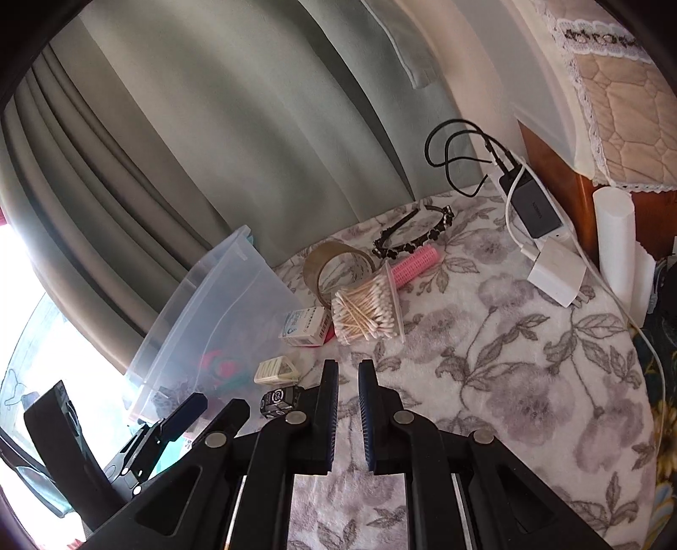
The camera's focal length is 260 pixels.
[request] Checking: how far is the pink roller from my camera right now in inches? Leave out the unit.
[reply] 12.3
[request] Quick one: depth of pixel <400, 103> in inches? Leave out the unit.
[reply] 11.3
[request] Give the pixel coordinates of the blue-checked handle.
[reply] no blue-checked handle visible
[request] farther from camera: pixel <527, 312> or pixel <396, 356>?
[reply] pixel <396, 356>
